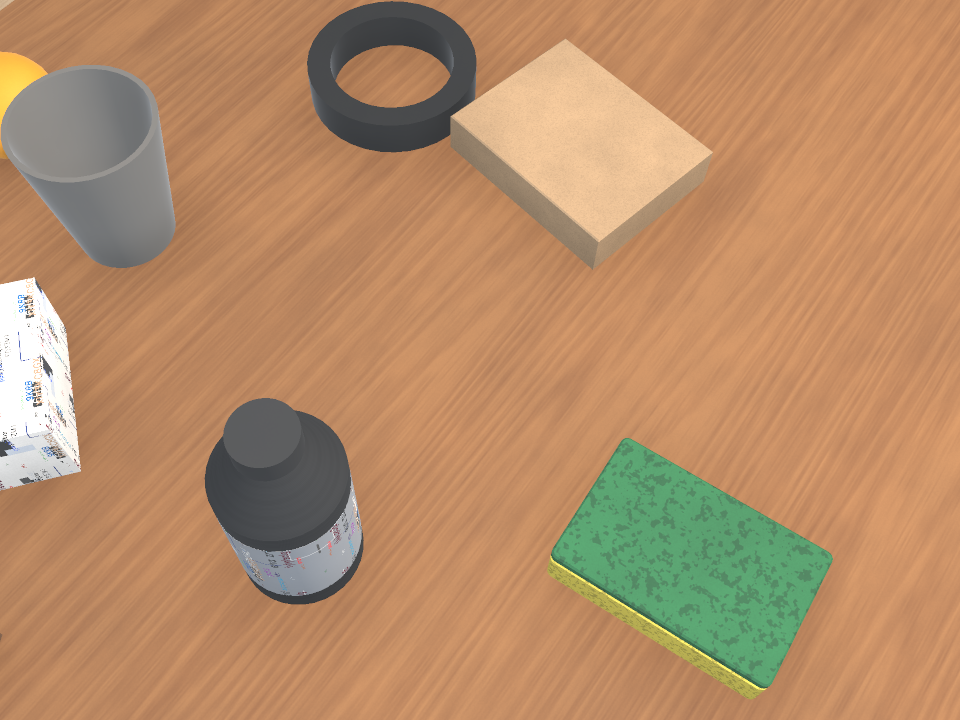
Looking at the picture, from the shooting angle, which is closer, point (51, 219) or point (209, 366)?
point (209, 366)

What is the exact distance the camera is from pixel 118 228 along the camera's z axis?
0.562 m

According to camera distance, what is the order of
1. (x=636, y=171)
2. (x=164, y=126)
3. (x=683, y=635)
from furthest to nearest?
(x=164, y=126), (x=636, y=171), (x=683, y=635)

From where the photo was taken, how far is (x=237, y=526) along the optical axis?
1.408ft

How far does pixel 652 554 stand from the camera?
1.622 feet

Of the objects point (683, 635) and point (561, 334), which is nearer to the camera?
point (683, 635)

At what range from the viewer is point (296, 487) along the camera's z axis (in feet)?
1.384

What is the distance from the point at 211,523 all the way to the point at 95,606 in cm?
6.6

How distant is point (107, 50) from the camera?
68.2cm

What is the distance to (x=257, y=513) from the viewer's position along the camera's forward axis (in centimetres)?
42.3

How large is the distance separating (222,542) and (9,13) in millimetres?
406

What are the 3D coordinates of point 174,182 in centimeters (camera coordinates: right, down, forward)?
(-18.3, -10.6, 63.1)

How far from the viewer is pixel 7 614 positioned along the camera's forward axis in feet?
1.650

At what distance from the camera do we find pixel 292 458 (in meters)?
0.409

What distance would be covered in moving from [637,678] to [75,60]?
0.511m

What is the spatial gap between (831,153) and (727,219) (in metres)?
0.088

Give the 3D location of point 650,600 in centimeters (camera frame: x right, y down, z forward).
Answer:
(7.8, 11.0, 48.4)
